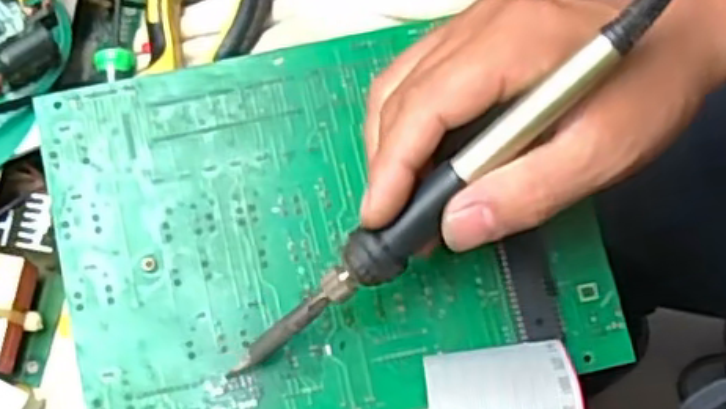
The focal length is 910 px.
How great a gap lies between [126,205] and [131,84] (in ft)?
0.169

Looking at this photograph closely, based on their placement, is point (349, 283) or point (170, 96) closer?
point (349, 283)

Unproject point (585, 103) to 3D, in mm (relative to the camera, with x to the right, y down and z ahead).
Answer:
(75, -34, 312)

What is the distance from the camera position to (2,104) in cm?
37.6

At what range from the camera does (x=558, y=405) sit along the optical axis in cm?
30.3

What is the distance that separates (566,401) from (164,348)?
157 mm

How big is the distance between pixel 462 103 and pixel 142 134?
143mm

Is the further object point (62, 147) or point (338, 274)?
point (62, 147)

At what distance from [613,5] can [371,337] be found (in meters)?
0.153

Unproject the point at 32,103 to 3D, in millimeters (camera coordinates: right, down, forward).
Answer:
(-139, -42, 377)

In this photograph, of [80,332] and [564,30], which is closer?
[564,30]

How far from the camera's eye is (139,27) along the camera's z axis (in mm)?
433

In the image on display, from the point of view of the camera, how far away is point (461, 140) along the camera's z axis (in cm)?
31.6

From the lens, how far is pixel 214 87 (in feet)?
1.258

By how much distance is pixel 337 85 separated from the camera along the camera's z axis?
0.387m

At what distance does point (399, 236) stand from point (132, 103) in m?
0.135

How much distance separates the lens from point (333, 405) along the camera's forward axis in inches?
13.96

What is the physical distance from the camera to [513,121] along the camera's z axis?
312 mm

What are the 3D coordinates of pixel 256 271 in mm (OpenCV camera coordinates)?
(-43, 27, 366)

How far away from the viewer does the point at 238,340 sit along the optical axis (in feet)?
1.174
